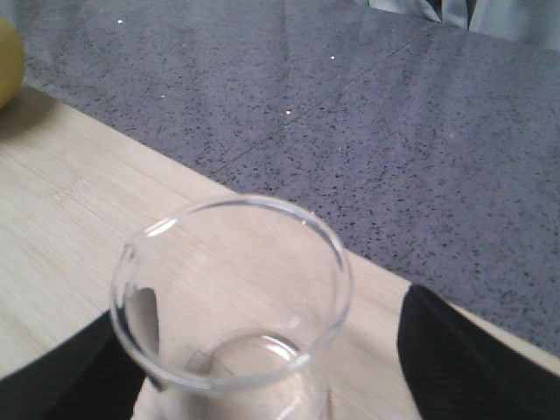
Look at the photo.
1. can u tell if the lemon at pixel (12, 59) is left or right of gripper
left
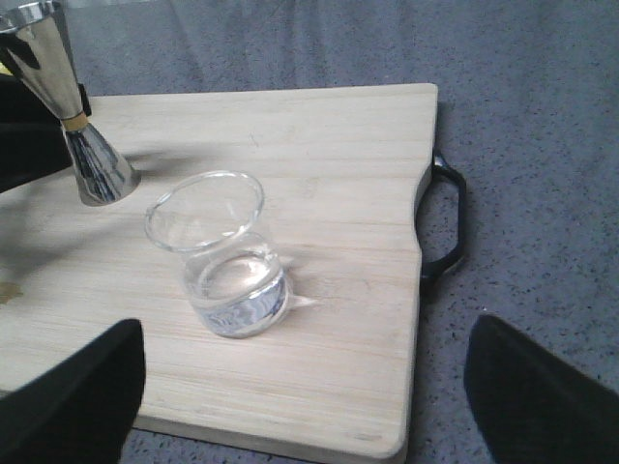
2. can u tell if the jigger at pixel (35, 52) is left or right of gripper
left
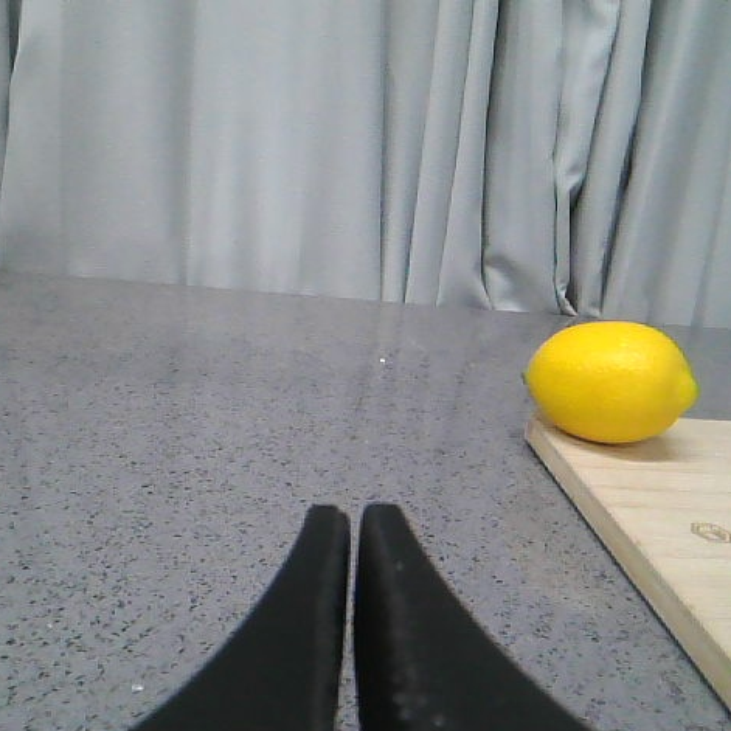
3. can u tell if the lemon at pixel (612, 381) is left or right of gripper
right
